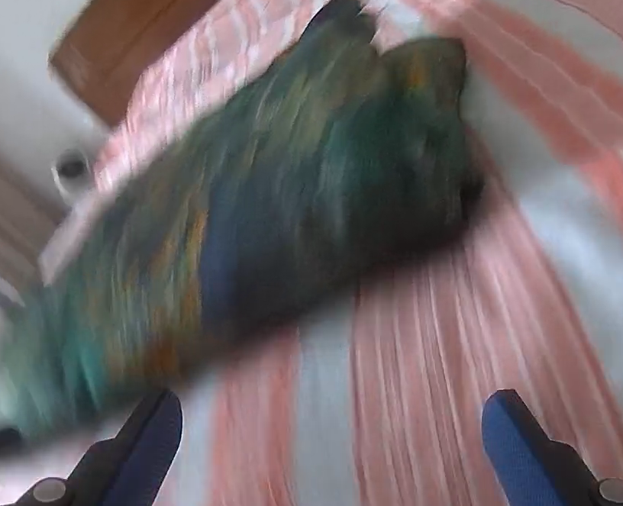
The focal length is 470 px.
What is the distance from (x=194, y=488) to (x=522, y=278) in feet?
0.538

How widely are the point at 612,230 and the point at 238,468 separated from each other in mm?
167

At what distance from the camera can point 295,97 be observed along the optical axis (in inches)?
9.05

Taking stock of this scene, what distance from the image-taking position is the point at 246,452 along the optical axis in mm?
185

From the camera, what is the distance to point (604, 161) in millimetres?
147

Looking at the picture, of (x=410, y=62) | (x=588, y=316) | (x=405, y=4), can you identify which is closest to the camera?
(x=588, y=316)

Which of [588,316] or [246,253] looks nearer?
[588,316]

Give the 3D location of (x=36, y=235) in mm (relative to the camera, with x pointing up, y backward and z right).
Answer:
(110, -2328, -1538)

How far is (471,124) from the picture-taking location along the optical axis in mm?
228

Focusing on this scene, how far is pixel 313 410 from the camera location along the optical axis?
0.176m

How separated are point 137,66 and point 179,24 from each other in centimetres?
27.4

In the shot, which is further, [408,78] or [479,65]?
[479,65]

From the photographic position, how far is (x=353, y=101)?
194mm

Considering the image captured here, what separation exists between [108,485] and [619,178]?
0.558 feet

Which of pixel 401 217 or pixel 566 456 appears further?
pixel 401 217

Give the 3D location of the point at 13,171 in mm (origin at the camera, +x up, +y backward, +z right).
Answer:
(491, -2348, -1744)

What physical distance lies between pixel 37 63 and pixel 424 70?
2.453 m

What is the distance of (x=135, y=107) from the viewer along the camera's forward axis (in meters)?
1.925

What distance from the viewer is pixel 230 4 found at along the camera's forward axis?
4.974 ft

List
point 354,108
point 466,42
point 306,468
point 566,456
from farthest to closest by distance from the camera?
point 466,42 > point 354,108 > point 306,468 > point 566,456

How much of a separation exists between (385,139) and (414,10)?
0.359m

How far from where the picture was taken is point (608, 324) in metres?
0.109

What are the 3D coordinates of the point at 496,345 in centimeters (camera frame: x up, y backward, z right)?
(-2.8, -13.7, 5.7)
